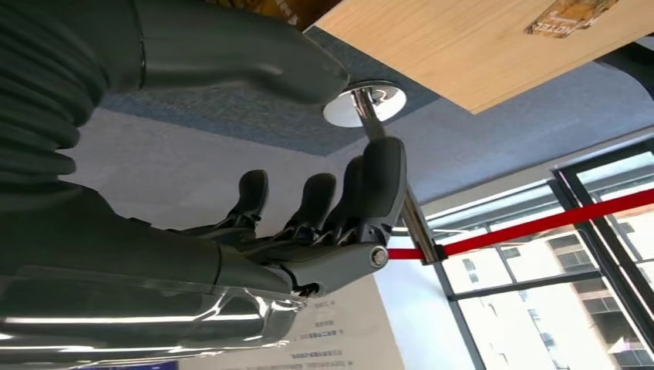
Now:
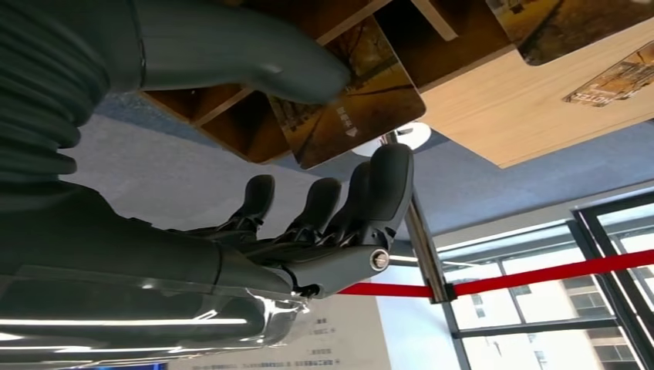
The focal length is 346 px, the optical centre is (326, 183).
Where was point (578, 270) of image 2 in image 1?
[559, 222]
